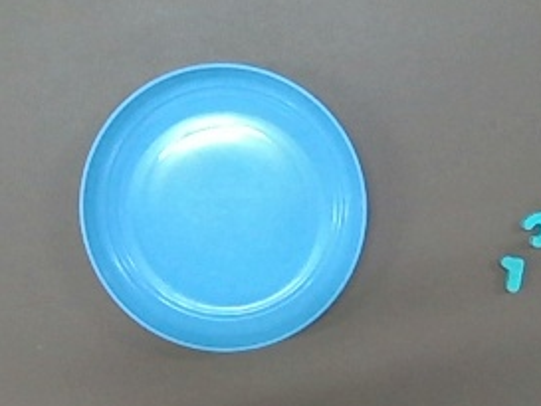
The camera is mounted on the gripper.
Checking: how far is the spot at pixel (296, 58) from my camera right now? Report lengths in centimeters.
55.0 centimeters, roughly.
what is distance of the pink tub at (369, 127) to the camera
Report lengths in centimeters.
I can't see the pink tub here.
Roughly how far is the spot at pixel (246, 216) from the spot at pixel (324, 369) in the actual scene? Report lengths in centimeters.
Roughly 12.8 centimeters in a straight line.
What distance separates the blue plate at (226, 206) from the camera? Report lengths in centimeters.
55.2 centimeters, roughly.
